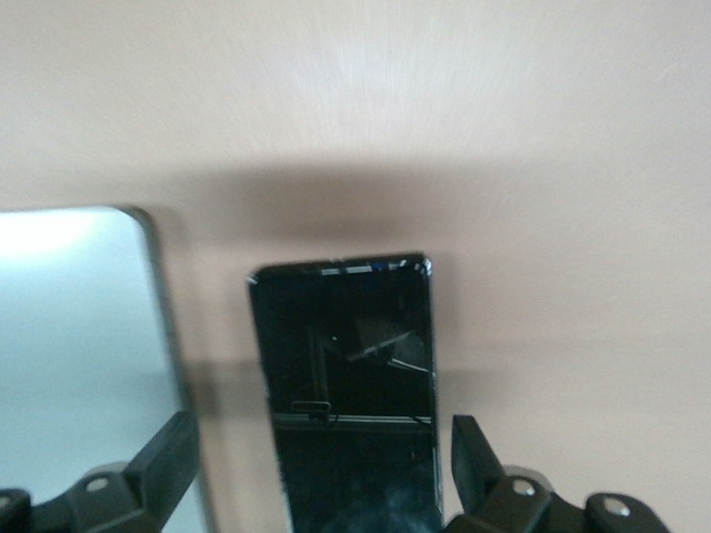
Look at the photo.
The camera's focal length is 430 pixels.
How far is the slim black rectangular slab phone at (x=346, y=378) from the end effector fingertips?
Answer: 19 millimetres
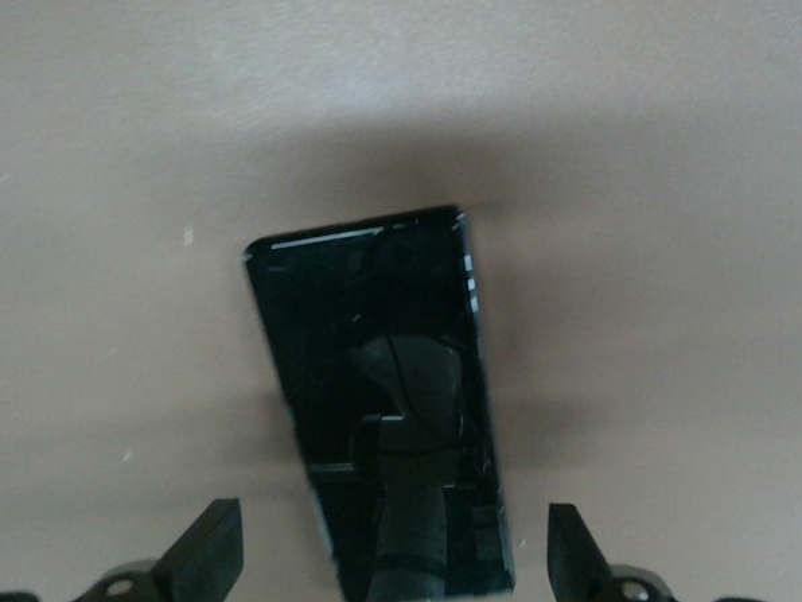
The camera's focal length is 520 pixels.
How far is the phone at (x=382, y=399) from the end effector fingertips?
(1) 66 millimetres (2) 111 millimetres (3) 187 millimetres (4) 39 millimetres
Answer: (4) 39 millimetres
